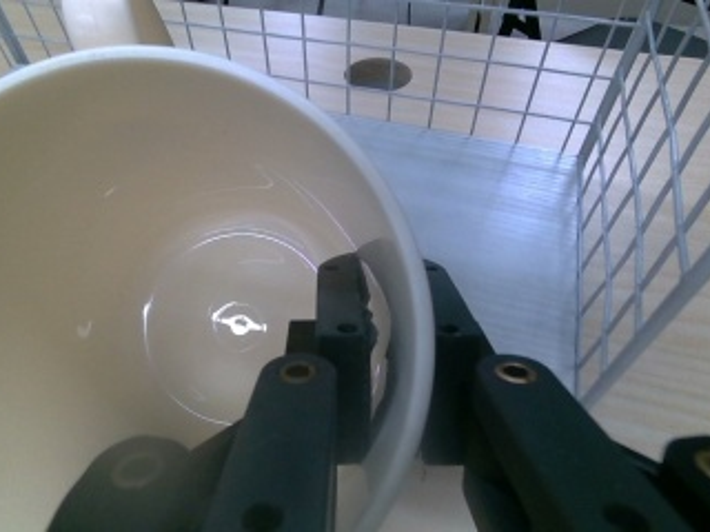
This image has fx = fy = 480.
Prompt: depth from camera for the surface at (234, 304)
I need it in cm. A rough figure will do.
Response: 16 cm.

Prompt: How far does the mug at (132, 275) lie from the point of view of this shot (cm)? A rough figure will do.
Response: 16 cm.

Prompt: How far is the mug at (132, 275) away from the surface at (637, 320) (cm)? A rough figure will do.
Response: 16 cm.

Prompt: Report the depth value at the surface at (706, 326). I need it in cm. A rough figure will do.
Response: 22 cm.

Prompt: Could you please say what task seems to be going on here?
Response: The gripper seems to be holding a cup by its rim to pick it up or put it down at a wire basket.

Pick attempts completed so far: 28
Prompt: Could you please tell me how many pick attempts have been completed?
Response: 28 pick attempts

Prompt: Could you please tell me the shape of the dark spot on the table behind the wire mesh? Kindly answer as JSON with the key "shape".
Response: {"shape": "oval"}

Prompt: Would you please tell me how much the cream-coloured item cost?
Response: Sorry, the photo can't show that.

